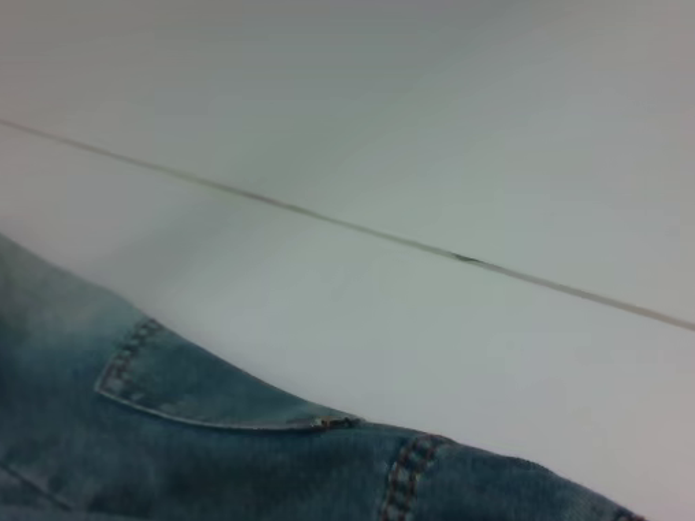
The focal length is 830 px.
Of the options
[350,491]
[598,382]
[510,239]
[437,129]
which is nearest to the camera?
[350,491]

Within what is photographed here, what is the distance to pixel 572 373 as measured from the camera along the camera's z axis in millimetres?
352

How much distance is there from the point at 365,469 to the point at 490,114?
0.323 m

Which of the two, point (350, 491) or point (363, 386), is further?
point (363, 386)

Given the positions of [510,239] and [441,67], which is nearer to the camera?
[510,239]

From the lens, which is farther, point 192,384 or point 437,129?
point 437,129

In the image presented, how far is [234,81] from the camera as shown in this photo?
625 millimetres

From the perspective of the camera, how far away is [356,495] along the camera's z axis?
28.2cm

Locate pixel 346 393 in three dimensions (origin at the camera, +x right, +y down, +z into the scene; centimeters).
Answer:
(0.0, 5.6, 35.3)

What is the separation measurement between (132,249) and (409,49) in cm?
29.7

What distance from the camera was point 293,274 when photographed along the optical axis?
42.5cm

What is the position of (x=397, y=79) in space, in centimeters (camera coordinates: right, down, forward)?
(3.6, -13.2, 60.2)

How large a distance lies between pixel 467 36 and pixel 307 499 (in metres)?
0.461

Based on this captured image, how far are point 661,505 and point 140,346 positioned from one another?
0.703 ft

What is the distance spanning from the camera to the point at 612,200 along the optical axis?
453 mm

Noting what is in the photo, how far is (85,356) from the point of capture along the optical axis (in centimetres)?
35.7

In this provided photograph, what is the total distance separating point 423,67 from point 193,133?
7.06 inches

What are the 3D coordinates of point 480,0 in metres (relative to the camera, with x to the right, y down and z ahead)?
(0.114, -0.223, 0.710)

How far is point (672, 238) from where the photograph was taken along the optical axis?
421 millimetres

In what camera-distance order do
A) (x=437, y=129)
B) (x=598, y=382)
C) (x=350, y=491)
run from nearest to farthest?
1. (x=350, y=491)
2. (x=598, y=382)
3. (x=437, y=129)

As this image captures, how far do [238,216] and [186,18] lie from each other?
0.340 m

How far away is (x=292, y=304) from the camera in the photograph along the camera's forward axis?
0.406 metres

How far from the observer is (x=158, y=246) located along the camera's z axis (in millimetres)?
456
